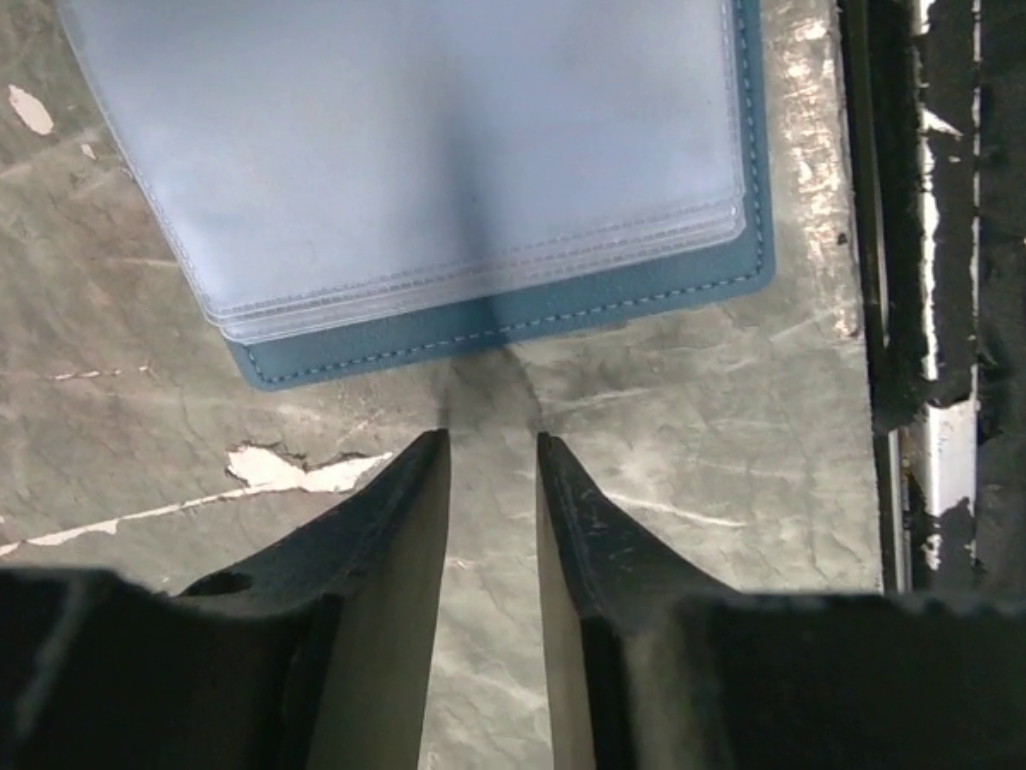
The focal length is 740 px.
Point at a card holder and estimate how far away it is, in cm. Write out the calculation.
Pixel: (440, 134)
Endpoints: (131, 166), (765, 166)
Span in pixels = 765 - 131 = 634 px
True span ≈ 10.7 cm
Distance = focal length * true span / span in pixels = 740 * 10.7 / 634 = 12.5 cm
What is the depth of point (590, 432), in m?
0.157
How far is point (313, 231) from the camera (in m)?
0.126
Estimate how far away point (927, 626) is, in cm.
3.3
